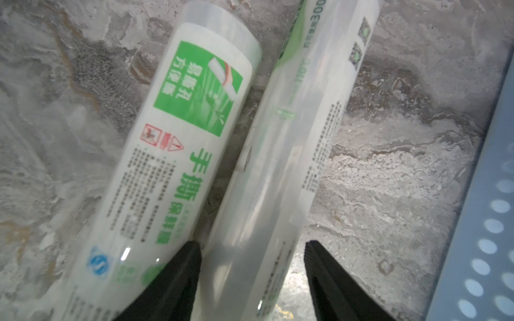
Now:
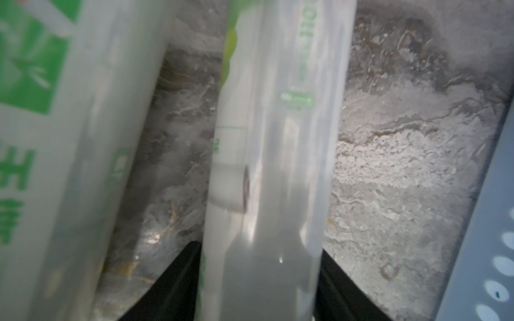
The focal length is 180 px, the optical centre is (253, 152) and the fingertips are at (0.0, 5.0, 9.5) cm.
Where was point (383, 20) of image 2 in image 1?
[380, 69]
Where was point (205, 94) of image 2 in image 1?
[251, 114]
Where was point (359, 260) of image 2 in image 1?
[360, 254]
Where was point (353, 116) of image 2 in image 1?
[357, 137]
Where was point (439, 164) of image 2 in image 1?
[427, 181]
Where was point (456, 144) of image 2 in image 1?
[441, 165]
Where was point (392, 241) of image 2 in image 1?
[387, 241]
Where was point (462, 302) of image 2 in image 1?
[447, 300]
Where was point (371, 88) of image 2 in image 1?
[371, 118]
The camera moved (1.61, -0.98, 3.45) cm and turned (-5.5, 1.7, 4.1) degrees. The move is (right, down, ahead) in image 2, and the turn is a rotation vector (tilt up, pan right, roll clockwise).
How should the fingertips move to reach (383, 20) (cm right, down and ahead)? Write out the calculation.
Same point in image 1: (380, 69)
Lens distortion: small
Corrected for the turn = (380, 69) rotated by (5.5, -1.7, -4.1) degrees = (372, 40)
Shift in y = 40 - 20 = 20 px
Pixels from centre = 40 - 152 = -112 px
Depth = (focal length · move down - pixels from centre · move ahead) / shift = (180 · (-0.98) - (-112) · 3.45) / 20 = (-176.4 - (-386.4)) / 20 = 210 / 20 = 10.5 cm
Right of the camera ≈ 7.6 cm
Down from the camera ≈ -7.2 cm
Offset = (right, down, depth) - fingertips = (7.6, -7.2, 10.5) - (0.0, 5.0, 9.5) = (7.6, -12.2, 1.0) cm
Would the fingertips close on that exact spot? no
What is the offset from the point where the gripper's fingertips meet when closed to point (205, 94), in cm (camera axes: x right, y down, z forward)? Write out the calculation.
Same point in image 1: (251, 114)
Lens distortion: small
Corrected for the turn = (251, 114) rotated by (5.5, -1.7, -4.1) degrees = (242, 96)
Shift in x = 242 - 205 = 37 px
Pixels from centre = 242 - 253 = -11 px
Depth = (focal length · move right - pixels from centre · move ahead) / shift = (180 · 1.61 - (-11) · 3.45) / 37 = (289.8 - (-37.95)) / 37 = 327.75 / 37 = 8.9 cm
Right of the camera ≈ -2.4 cm
Down from the camera ≈ -2.7 cm
Offset = (right, down, depth) - fingertips = (-2.4, -2.7, 8.9) - (0.0, 5.0, 9.5) = (-2.4, -7.7, -0.6) cm
Would the fingertips close on that exact spot? no
